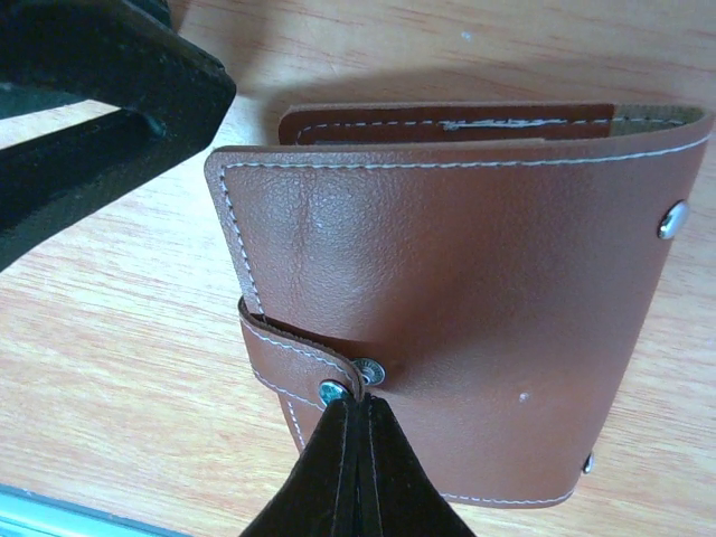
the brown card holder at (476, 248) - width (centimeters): 8.1
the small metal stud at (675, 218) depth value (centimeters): 6.8
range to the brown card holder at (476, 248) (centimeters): 7.5
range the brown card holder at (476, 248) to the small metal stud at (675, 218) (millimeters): 31
